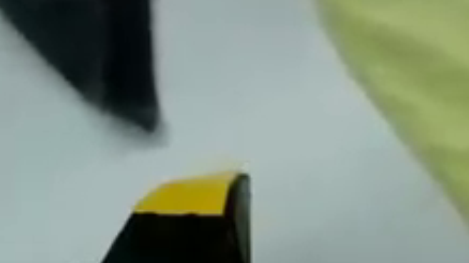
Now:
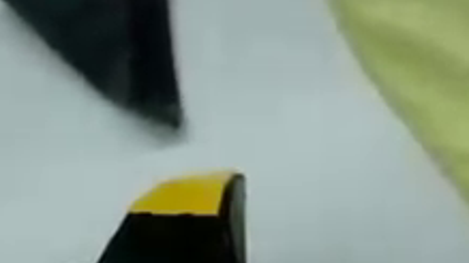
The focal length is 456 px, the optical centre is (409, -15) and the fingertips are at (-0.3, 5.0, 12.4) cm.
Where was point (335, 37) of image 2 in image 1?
[319, 33]
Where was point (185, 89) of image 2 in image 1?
[164, 88]
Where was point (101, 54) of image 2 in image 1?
[82, 54]
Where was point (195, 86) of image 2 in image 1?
[175, 86]
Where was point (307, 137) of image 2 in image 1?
[290, 136]
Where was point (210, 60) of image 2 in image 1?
[191, 58]
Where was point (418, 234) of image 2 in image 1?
[406, 234]
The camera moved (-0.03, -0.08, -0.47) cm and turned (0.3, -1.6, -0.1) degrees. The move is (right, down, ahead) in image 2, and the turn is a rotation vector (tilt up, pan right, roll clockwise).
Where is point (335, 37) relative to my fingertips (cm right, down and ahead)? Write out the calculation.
Same point in image 1: (319, 33)
Lens distortion: small
Corrected for the turn = (319, 33) rotated by (-0.3, 1.6, 0.1) degrees = (332, 35)
Shift in x = 332 - 335 = -3 px, too small to triangulate
Depth by eye ≈ 21.4 cm
Right of the camera = (x - centre x) · depth / focal length = (335 - 409) · 21.4 / 456 = -3.5 cm
Down from the camera = (y - centre y) · depth / focal length = (37 - (-15)) · 21.4 / 456 = 2.4 cm
Offset = (right, down, depth) - fingertips = (-3.5, 2.4, 21.4) - (-0.3, 5.0, 12.4) = (-3.2, -2.6, 9.0) cm
Between the fingers? no
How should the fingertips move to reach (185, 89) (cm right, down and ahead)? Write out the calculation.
Same point in image 1: (164, 88)
Lens distortion: too large to triangulate
Depth by eye ≈ 17.6 cm
Right of the camera ≈ -9.6 cm
Down from the camera ≈ 4.5 cm
Offset = (right, down, depth) - fingertips = (-9.6, 4.5, 17.6) - (-0.3, 5.0, 12.4) = (-9.3, -0.5, 5.2) cm
Between the fingers? no
